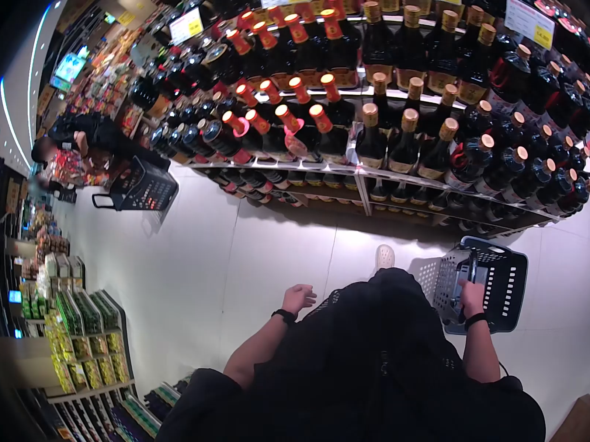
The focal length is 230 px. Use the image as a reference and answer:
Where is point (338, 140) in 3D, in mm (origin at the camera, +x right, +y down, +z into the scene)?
(113, -217, 575)

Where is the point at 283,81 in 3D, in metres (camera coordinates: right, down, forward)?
(-0.042, -0.415, 0.588)

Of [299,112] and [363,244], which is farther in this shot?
[363,244]

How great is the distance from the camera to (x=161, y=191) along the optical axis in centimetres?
200.6

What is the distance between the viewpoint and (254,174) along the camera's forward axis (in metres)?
1.003

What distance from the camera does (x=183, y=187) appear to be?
2182mm

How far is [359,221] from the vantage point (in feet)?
4.655

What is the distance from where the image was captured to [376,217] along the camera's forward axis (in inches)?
52.17

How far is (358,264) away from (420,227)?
47.0 cm

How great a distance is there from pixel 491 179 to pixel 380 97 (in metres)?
0.374

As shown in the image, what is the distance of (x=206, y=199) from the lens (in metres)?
2.002

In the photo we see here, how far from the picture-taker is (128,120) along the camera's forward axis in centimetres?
199.2

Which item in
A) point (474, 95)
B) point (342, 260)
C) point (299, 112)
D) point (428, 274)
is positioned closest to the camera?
point (474, 95)

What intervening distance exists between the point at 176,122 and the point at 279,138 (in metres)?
0.479

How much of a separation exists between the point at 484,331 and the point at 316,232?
4.084 feet

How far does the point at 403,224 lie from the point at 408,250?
0.174 m

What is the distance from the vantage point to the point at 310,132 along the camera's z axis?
60.8 cm

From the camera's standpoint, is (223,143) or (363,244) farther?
(363,244)

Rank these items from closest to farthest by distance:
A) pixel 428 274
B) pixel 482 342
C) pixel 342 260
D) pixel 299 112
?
1. pixel 482 342
2. pixel 299 112
3. pixel 428 274
4. pixel 342 260

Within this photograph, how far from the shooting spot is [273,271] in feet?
5.403

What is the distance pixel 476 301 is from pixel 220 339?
6.165 ft

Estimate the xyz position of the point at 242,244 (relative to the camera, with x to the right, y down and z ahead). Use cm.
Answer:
(-41.3, 18.0, 175.1)

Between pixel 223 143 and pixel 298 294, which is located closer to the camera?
pixel 298 294
